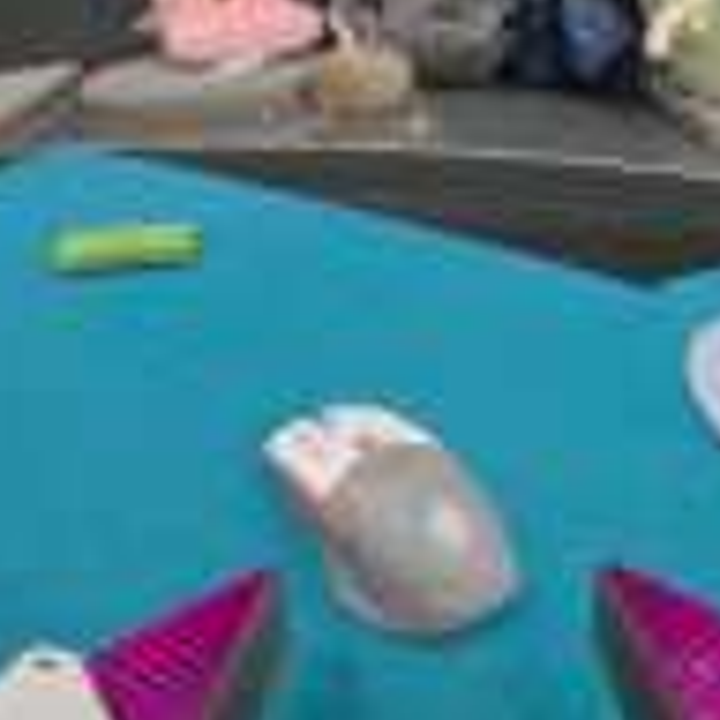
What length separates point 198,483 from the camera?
0.963ft

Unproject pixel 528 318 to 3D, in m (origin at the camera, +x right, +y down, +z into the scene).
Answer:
(0.110, -0.027, 0.419)

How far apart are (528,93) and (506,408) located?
90.4 cm

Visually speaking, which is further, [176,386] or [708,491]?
[176,386]

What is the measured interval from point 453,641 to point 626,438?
15.0 cm

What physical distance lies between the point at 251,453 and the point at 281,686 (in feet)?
0.41

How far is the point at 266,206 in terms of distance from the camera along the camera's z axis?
58.8 centimetres

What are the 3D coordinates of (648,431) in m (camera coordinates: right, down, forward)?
(0.150, 0.039, 0.319)

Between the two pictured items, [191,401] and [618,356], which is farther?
[618,356]

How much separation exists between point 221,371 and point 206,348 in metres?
0.03

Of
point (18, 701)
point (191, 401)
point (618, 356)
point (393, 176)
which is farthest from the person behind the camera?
point (393, 176)

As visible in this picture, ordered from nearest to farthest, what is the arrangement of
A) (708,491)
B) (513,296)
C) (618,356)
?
1. (708,491)
2. (618,356)
3. (513,296)

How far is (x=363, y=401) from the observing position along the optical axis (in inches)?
13.56

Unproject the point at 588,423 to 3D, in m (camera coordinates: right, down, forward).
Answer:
(0.118, 0.034, 0.326)

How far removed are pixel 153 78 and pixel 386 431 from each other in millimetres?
903

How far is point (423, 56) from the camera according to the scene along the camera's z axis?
993 millimetres

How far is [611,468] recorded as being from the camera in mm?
297

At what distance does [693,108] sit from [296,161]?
25.11 inches

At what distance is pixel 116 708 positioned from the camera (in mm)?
98

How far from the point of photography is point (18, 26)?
45.83 inches

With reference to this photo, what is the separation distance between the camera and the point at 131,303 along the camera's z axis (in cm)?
43.1

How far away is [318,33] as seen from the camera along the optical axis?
3.477 ft

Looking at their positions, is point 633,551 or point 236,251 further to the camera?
point 236,251
